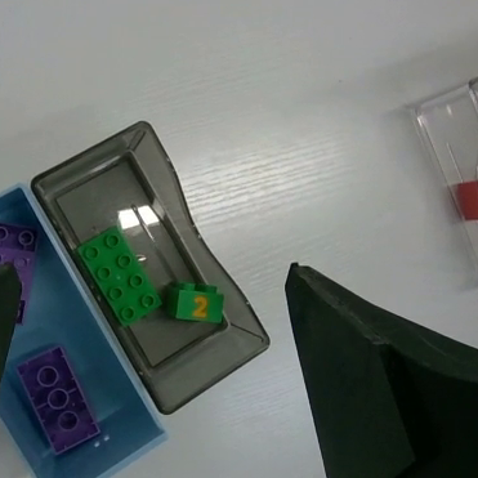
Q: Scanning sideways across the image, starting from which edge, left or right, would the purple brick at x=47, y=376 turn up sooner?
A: left
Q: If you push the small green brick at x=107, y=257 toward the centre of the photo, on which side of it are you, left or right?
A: left
